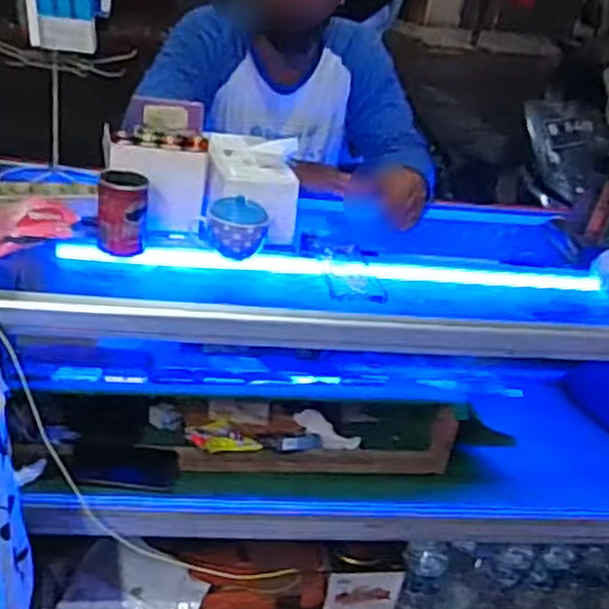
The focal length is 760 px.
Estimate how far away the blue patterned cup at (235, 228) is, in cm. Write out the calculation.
Edges: (202, 228), (267, 228)
Actual size ≈ 9.4 cm
Size in pixels = 267 - 202 = 65 px
Distance from the camera = focal length · actual size / size in pixels = 760 · 9.4 / 65 = 109.9 cm
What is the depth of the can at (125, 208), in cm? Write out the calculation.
Edges: (125, 171), (116, 256)
Actual size ≈ 11.9 cm
Size in pixels = √((125 - 116)² + (256 - 171)²) = 85 px
Distance from the camera = focal length · actual size / size in pixels = 760 · 11.9 / 85 = 106.4 cm
